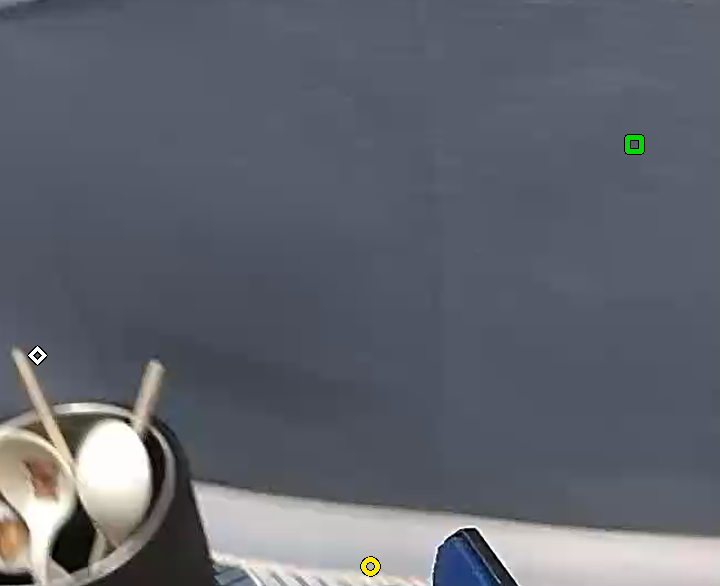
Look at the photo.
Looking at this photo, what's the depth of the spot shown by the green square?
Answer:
25.7 cm.
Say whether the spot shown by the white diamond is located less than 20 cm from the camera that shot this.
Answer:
No.
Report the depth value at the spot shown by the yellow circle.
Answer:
37.1 cm.
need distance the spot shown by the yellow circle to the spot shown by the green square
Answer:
26.2 cm.
